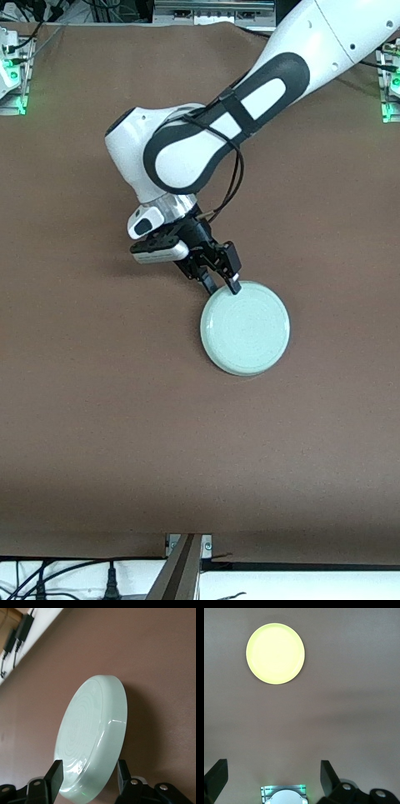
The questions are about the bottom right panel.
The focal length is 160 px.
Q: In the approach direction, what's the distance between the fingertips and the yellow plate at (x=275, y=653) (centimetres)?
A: 37.1
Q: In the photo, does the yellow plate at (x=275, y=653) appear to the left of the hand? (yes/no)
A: Yes
